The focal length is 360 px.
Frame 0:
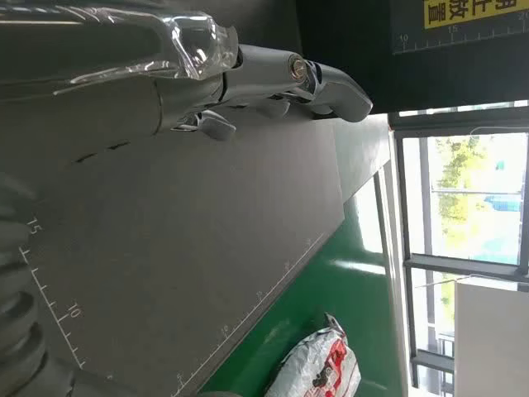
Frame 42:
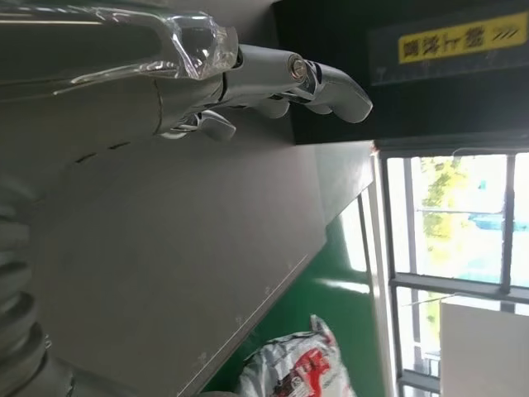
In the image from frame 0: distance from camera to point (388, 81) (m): 0.319
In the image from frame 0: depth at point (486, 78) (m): 0.270
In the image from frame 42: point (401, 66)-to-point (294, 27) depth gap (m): 0.050
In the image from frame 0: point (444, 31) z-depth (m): 0.276
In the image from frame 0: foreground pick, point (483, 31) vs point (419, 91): point (483, 31)
